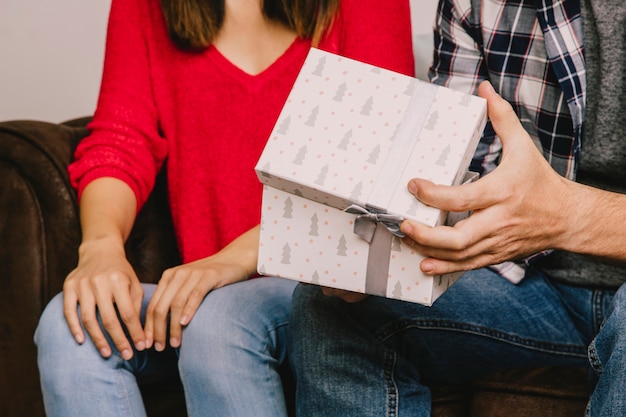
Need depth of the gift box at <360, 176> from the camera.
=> Roughly 1.115m from the viewpoint.
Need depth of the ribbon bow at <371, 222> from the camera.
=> Roughly 1.125m from the viewpoint.
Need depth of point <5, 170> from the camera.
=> Roughly 1.542m from the viewpoint.
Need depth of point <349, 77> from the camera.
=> Roughly 1.155m from the viewpoint.
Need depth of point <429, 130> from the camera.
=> Roughly 1.125m from the viewpoint.
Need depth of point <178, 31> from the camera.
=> Roughly 1.534m from the viewpoint.
